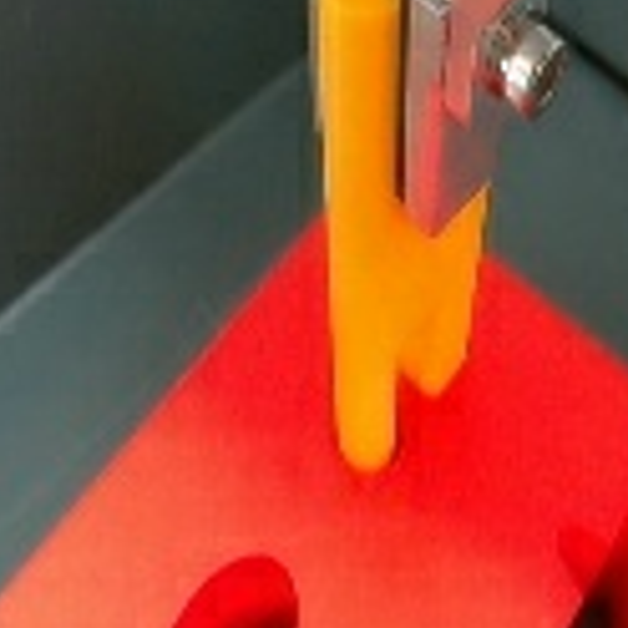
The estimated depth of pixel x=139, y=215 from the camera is 31 centimetres.
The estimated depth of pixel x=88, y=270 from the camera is 30 centimetres.
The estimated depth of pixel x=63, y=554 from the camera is 20 centimetres.
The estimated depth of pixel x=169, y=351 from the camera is 28 centimetres.
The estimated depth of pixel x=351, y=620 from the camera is 18 centimetres.
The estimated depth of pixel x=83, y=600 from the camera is 19 centimetres.
